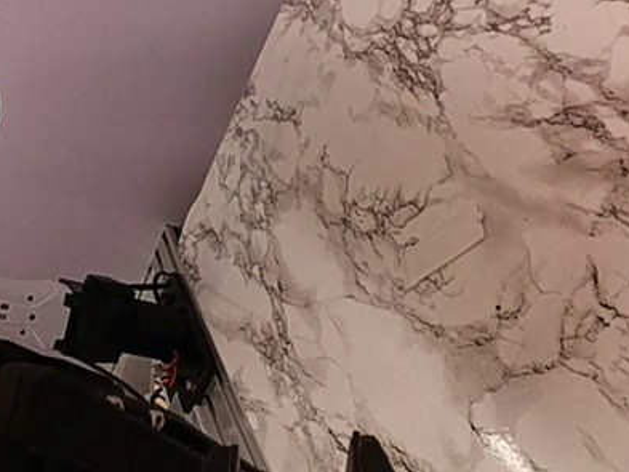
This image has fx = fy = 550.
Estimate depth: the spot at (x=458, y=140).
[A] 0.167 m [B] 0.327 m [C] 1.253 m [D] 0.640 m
[B] 0.327 m
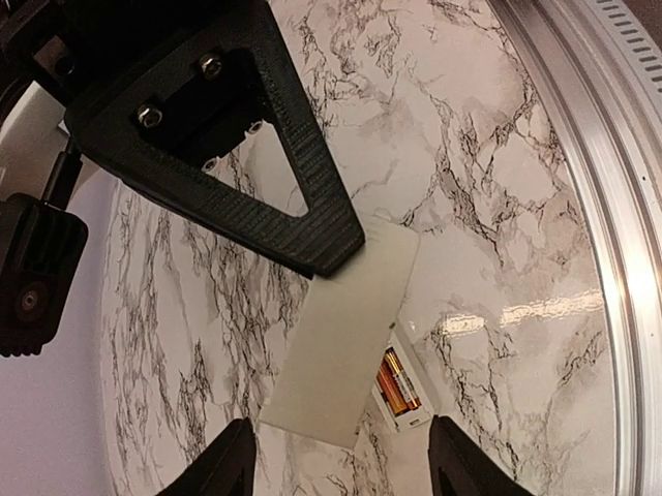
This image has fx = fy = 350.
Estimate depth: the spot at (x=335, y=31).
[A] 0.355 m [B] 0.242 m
[A] 0.355 m
